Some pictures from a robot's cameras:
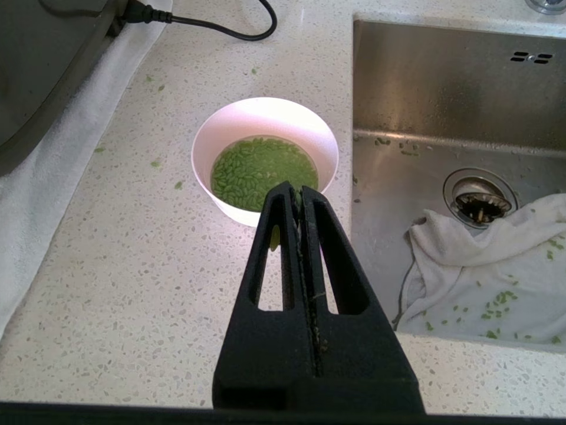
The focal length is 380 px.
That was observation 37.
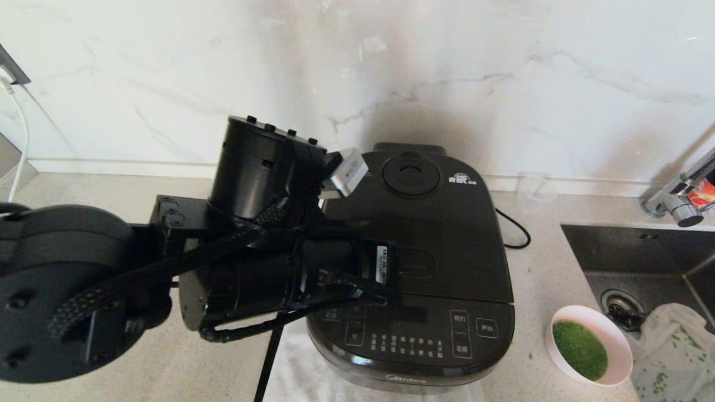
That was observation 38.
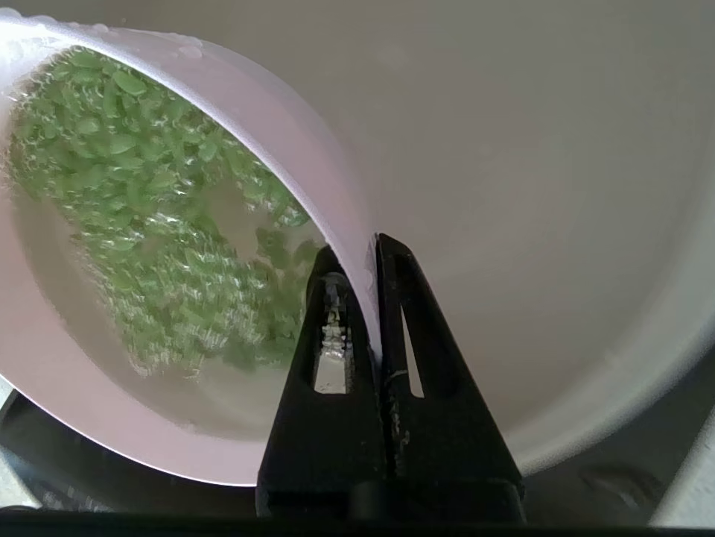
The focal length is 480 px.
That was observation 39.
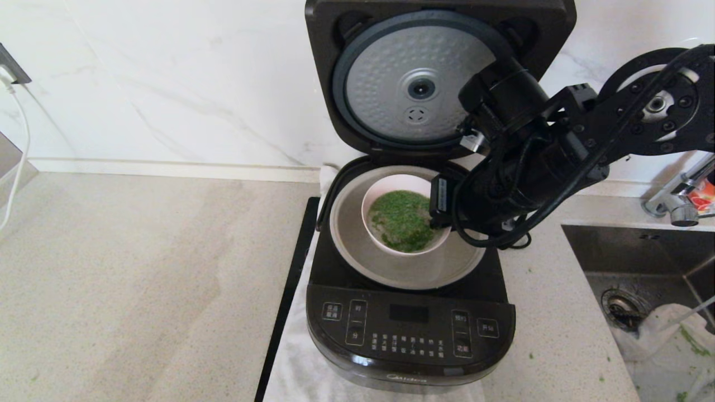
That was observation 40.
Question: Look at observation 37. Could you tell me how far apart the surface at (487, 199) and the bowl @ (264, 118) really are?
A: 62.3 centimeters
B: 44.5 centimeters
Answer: B

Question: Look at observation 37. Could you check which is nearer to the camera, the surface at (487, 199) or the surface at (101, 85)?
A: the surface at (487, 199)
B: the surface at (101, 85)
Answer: B

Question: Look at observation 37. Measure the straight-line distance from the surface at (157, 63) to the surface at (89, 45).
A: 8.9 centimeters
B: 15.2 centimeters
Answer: A

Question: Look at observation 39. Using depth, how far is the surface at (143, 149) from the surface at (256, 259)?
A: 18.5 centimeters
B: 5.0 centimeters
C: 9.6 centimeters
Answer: B

